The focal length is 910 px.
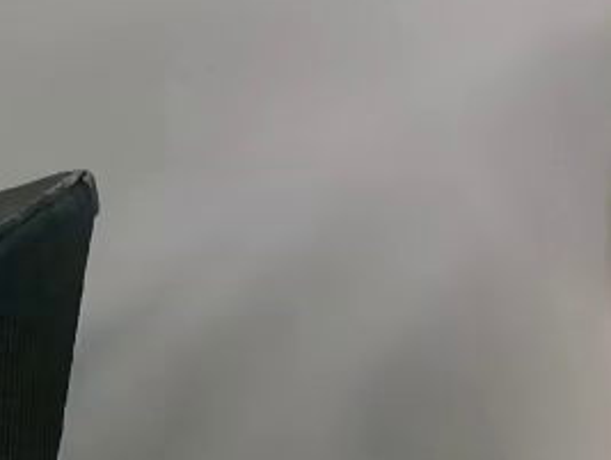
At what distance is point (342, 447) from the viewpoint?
17.8cm

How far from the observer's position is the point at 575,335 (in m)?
0.21

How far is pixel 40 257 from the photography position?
8.5 cm

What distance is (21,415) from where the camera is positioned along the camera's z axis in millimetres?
79
